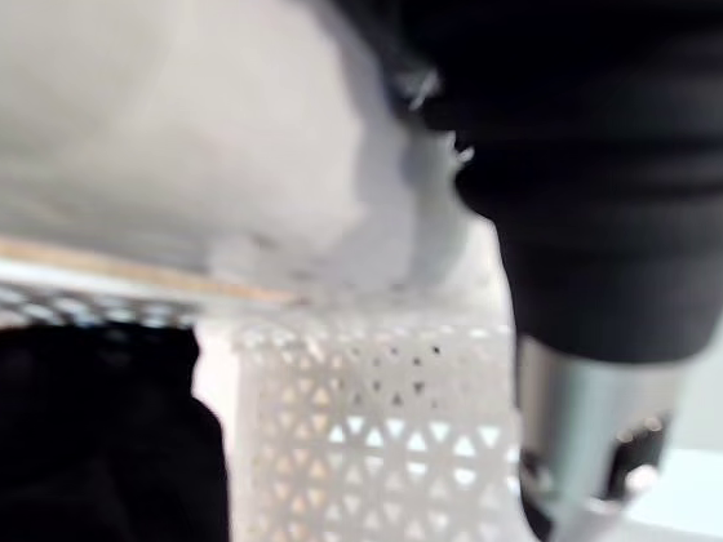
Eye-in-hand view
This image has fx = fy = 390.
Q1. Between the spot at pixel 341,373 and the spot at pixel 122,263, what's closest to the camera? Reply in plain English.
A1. Between the spot at pixel 341,373 and the spot at pixel 122,263, the one more in the foreground is the spot at pixel 122,263.

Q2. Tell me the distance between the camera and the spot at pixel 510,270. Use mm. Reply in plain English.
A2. The range from the camera to the spot at pixel 510,270 is 62 millimeters.

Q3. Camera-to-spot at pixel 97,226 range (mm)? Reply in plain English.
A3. Seen from the camera, the spot at pixel 97,226 lies at a depth of 63 millimeters.

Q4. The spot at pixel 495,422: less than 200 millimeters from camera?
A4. Yes

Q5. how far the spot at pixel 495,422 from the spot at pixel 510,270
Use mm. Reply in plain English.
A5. The segment joining the spot at pixel 495,422 and the spot at pixel 510,270 has a length of 89 millimeters.

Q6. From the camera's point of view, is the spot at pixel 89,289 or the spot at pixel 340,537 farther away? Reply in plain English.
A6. Of the spot at pixel 340,537 and the spot at pixel 89,289, the one with the larger depth is the spot at pixel 340,537.

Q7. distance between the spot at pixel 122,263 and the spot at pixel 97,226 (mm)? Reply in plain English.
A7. The direct distance between the spot at pixel 122,263 and the spot at pixel 97,226 works out to 11 millimeters.

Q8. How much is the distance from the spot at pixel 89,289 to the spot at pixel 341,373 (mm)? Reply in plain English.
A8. In the real scene, the spot at pixel 89,289 and the spot at pixel 341,373 are separated by 107 millimeters, point to point.

